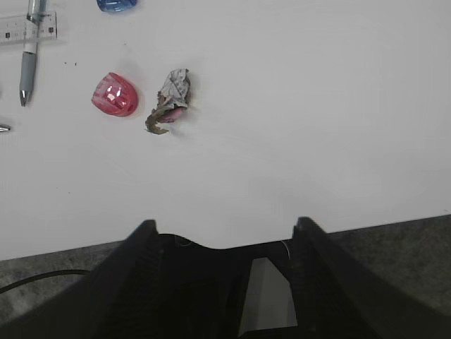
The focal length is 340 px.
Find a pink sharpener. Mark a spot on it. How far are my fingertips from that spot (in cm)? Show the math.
Where the fingertips would meet: pixel (223, 228), depth ≈ 12.1 cm
Pink sharpener: pixel (115, 97), depth ≈ 33.5 cm
Ahead = object depth - fingertip depth = 33.5 - 12.1 = 21.4 cm
Right of the fingertips ≈ -10.7 cm
Down from the fingertips ≈ -8.2 cm
Total distance = √(ahead² + right² + down²) = √(21.4² + (-10.7)² + (-8.2)²) = 25.3 cm
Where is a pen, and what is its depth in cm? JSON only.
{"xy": [30, 47], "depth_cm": 35.9}
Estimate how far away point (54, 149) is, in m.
0.37
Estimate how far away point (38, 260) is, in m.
1.20
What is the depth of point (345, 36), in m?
0.32
